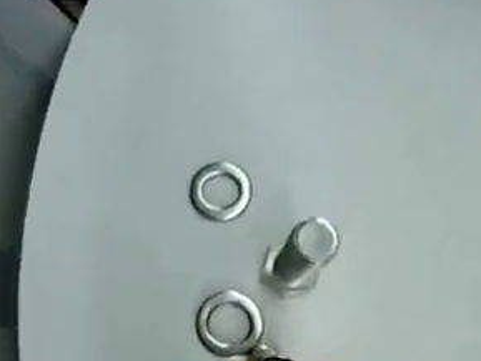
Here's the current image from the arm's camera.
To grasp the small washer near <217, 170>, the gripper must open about 3.5 cm.
